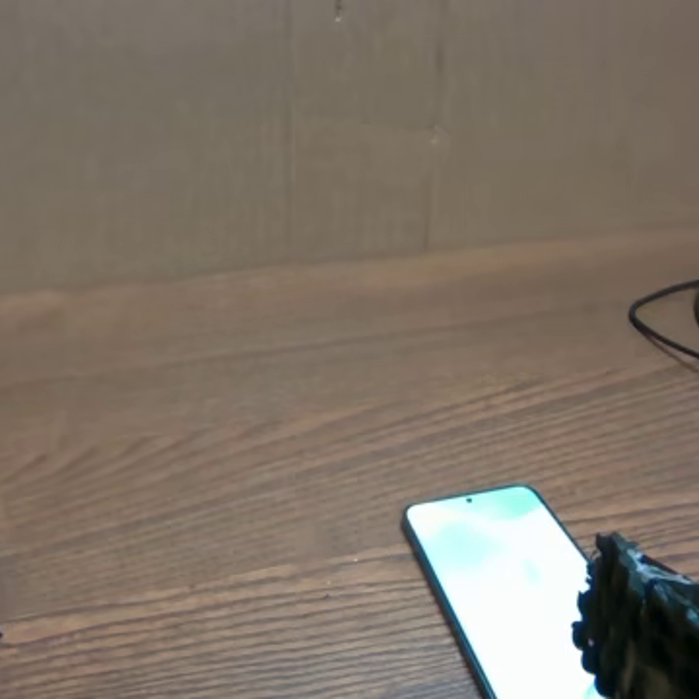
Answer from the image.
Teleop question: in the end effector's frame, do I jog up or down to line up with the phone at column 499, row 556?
down

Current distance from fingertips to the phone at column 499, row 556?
9.3 inches

